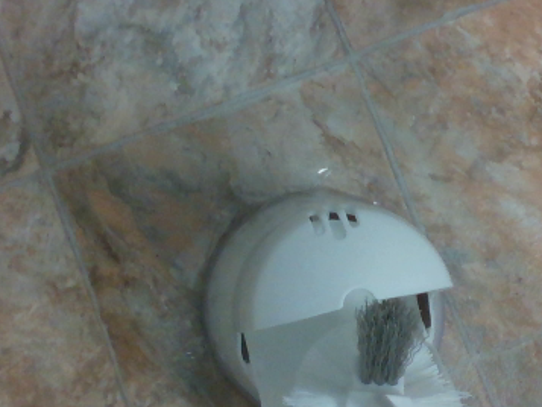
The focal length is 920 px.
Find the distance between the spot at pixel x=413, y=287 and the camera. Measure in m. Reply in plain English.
In camera coordinates, the spot at pixel x=413, y=287 has a depth of 0.367 m.

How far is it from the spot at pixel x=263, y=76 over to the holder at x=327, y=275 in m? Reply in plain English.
Straight-line distance, the spot at pixel x=263, y=76 to the holder at x=327, y=275: 0.231 m.

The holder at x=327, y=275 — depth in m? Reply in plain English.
From the lens, the holder at x=327, y=275 is about 0.368 m away.

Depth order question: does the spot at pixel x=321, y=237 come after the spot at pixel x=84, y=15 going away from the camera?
No.

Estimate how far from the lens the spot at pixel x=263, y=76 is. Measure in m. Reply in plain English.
In this image, the depth of the spot at pixel x=263, y=76 is roughly 0.571 m.

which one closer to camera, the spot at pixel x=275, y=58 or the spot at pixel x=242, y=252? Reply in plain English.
Looking at the spot at pixel x=275, y=58 and the spot at pixel x=242, y=252, the camera sits closer to the spot at pixel x=242, y=252.

